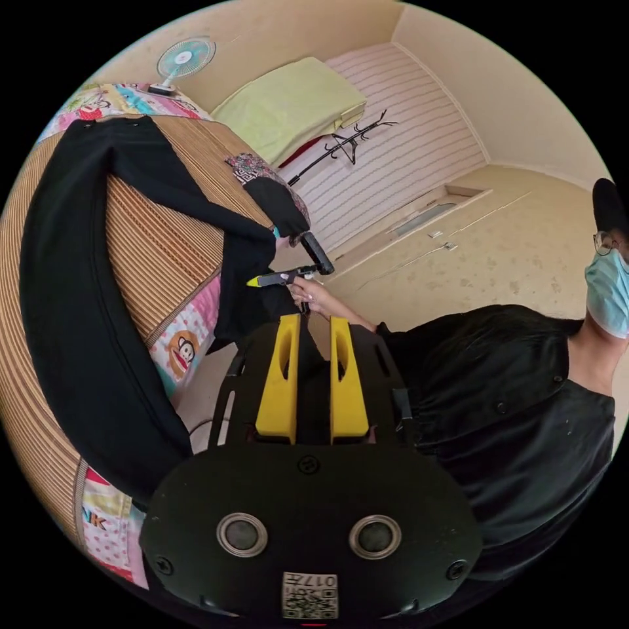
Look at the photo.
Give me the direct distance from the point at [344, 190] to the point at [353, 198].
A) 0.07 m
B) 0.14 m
B)
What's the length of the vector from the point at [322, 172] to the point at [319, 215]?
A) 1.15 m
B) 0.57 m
B)
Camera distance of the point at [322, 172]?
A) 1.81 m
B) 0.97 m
A)
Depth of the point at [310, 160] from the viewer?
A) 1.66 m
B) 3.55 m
A)
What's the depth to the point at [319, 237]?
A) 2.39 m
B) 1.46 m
A)
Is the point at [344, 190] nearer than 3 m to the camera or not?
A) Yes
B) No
A)
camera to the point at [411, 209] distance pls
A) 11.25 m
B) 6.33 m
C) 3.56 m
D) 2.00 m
D)
